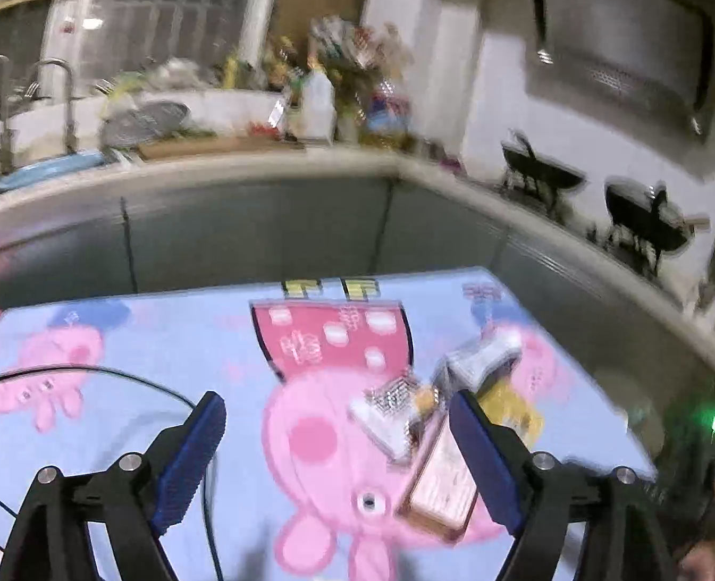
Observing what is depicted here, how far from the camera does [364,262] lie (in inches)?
42.20

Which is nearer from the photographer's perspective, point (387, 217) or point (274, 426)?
point (274, 426)

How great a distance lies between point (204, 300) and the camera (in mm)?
396

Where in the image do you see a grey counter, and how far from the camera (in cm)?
(234, 216), 64.5 cm

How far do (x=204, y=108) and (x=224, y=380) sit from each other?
3.166 ft

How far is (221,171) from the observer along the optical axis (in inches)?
22.30

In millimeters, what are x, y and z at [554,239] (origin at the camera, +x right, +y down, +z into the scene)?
(479, -128, 683)

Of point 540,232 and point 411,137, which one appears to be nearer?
point 540,232

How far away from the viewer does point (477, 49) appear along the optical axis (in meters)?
1.041

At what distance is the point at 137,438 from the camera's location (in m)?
0.215

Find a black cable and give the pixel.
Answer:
[75,368]

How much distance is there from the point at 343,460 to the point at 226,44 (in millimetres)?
1369

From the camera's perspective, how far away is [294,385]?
31.1 centimetres

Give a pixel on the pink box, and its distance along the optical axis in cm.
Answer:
(440, 483), 22.0 cm

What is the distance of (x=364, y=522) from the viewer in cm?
20.8

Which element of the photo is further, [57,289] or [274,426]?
[57,289]

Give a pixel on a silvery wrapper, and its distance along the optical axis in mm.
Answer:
(384, 409), 309 mm

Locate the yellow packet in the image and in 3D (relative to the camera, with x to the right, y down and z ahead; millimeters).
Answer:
[505,402], at (173, 127, 334)

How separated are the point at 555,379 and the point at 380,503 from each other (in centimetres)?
32.1

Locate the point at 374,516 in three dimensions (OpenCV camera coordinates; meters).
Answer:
(0.016, 0.179, 0.214)

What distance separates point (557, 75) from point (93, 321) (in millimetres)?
1550

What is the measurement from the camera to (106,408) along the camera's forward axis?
225 mm
